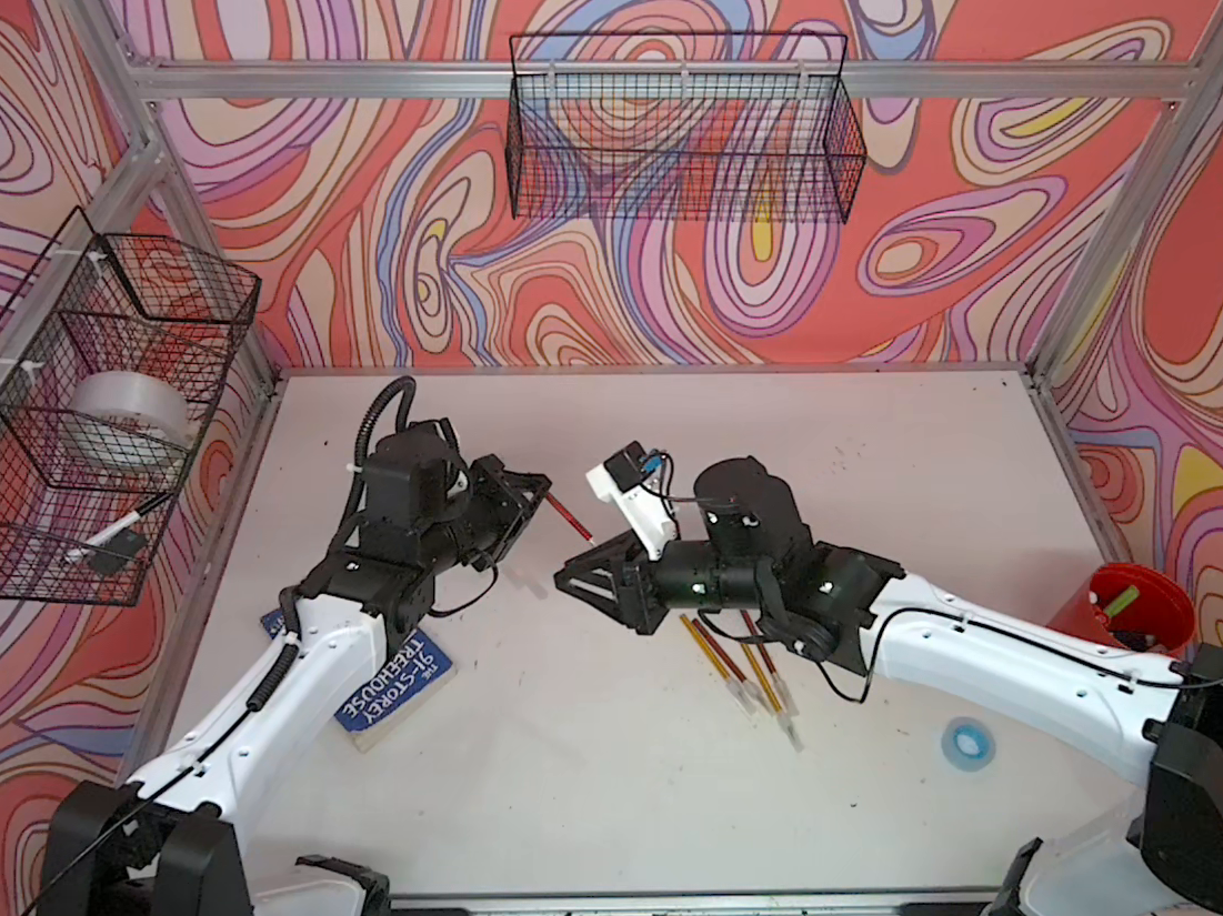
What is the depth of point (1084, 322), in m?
1.175
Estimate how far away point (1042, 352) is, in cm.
123.9
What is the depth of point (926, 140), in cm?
100.5
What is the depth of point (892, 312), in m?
1.196
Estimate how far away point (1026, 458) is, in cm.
113.4
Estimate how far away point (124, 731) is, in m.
0.924
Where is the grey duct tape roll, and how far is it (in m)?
(132, 422), 0.741 m
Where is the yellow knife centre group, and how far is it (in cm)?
(738, 692), 90.3 cm
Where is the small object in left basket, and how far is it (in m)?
(111, 549), 0.732 m
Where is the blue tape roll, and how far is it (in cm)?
(968, 743), 87.3 cm
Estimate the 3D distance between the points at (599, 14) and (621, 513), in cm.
57.5
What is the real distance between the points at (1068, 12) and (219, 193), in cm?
102.1
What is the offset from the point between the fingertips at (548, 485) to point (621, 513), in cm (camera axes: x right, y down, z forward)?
7.4, 1.5, -16.0
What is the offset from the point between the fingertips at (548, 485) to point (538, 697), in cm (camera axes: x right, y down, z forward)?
-1.8, 24.1, 8.5
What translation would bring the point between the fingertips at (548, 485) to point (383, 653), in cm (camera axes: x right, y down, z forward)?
-9.8, 11.0, -23.7
